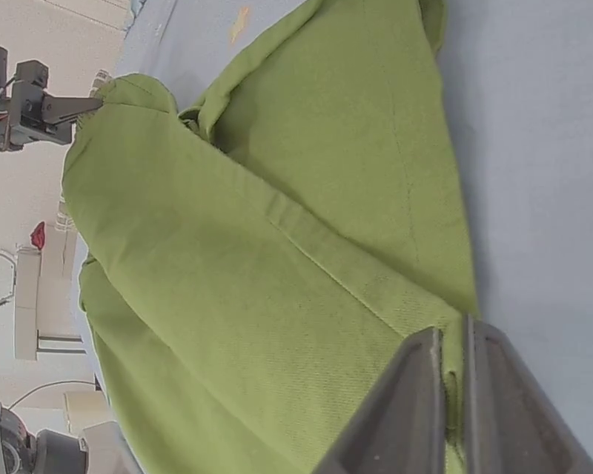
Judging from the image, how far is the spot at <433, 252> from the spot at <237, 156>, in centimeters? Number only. 13.7
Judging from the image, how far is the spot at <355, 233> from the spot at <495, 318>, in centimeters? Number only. 5.7
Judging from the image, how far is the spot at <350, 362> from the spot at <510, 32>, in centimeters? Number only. 11.7
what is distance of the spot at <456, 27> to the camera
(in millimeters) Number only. 113
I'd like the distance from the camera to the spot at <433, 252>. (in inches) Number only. 4.3
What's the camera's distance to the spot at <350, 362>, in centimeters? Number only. 12.4
